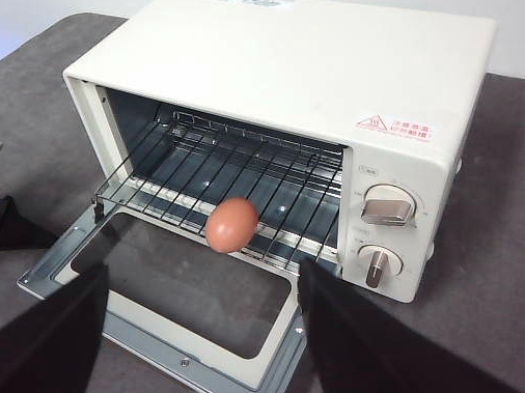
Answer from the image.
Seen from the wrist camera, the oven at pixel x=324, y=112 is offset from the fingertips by 0.094 m right.
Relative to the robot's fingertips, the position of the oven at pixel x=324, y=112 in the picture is higher.
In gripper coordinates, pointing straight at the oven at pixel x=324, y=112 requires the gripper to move down.
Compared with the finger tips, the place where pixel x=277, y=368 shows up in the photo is lower.
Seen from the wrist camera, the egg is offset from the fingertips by 0.028 m right.
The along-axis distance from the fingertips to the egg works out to 0.286 m.
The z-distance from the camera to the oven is 0.364 m.
